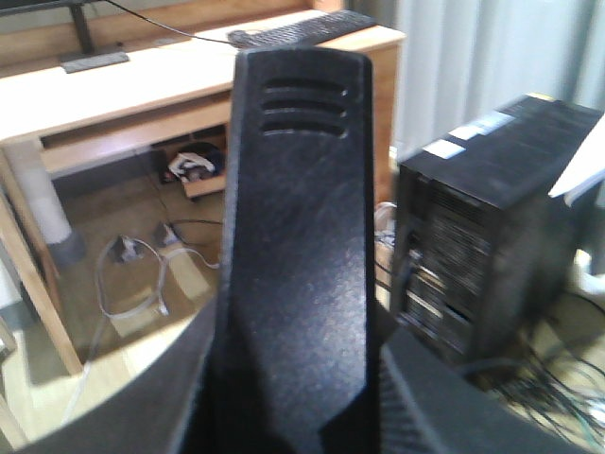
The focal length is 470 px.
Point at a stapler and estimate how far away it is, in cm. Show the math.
Location: (298, 189)
Endpoints: (223, 251), (372, 250)
Size in the image = sqrt((372 - 223)**2 + (251 - 250)**2) = 149 px
True size ~ 3.2 cm
Distance from the camera = focal length * true size / size in the image = 470 * 3.2 / 149 = 10.1 cm
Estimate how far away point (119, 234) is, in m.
1.90
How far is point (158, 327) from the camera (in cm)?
147.5
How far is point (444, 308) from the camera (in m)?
1.15
